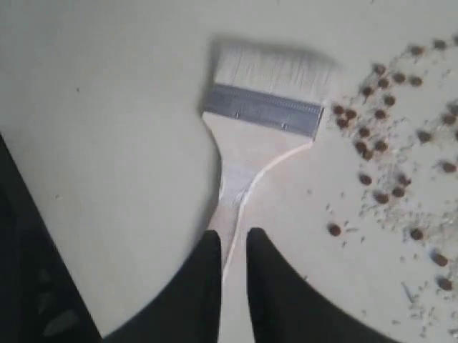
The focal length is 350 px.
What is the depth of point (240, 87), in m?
0.298
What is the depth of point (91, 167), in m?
0.323
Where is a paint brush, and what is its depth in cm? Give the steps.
Pixel: (261, 115)
Endpoints: (223, 265), (283, 48)
Size in pixels = sqrt((283 - 223)**2 + (265 - 48)**2) = 225 px
Physical size ~ 18.6 cm
Distance = focal length * physical size / size in pixels = 350 * 18.6 / 225 = 28.9 cm
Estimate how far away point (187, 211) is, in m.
0.290
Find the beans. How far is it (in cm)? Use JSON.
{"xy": [381, 146], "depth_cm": 26.2}
